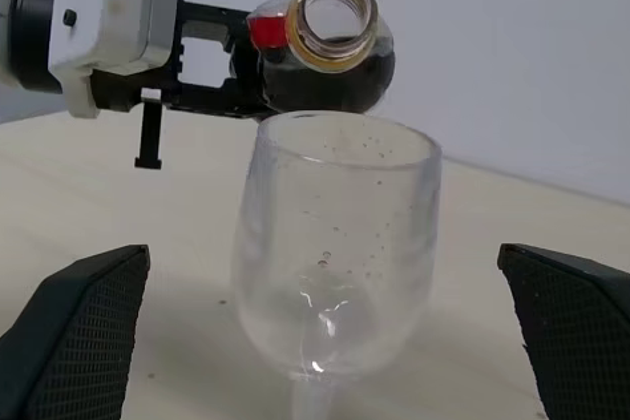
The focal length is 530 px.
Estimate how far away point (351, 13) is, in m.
0.182
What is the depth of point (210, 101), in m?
0.241
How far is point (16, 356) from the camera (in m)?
0.062
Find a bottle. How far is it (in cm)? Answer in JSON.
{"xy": [320, 37], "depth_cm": 18.6}
